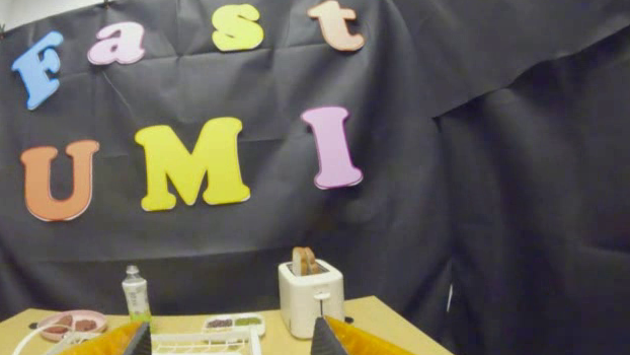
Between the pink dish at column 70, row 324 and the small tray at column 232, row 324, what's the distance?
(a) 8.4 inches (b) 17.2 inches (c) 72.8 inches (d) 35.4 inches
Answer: (b) 17.2 inches
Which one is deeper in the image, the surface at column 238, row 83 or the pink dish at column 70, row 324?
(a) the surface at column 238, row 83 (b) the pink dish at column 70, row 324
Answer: (a) the surface at column 238, row 83
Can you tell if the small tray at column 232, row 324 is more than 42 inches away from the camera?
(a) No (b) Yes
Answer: (a) No
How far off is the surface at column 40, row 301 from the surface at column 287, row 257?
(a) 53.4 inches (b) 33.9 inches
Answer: (b) 33.9 inches
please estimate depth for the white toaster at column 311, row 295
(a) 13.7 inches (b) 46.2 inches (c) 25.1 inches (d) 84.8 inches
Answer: (c) 25.1 inches
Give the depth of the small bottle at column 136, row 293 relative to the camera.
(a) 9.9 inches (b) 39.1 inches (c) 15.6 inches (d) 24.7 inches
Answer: (d) 24.7 inches
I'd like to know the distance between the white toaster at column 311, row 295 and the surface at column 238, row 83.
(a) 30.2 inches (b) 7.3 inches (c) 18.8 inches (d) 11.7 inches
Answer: (a) 30.2 inches
